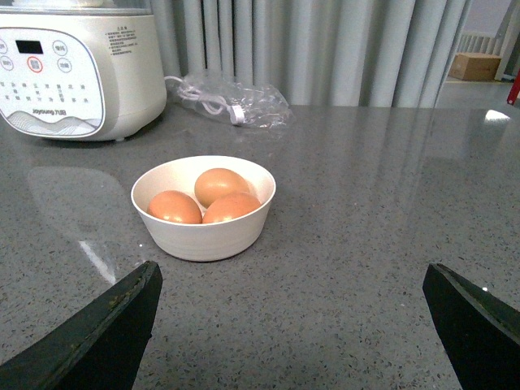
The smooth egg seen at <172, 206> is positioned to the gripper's left.
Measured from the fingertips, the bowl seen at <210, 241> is 0.14 metres away.
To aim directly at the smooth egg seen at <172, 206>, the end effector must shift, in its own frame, down.
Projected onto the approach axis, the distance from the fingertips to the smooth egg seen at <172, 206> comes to 0.14 metres.
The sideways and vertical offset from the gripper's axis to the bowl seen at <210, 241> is 0.04 metres to the left and 0.07 metres down.
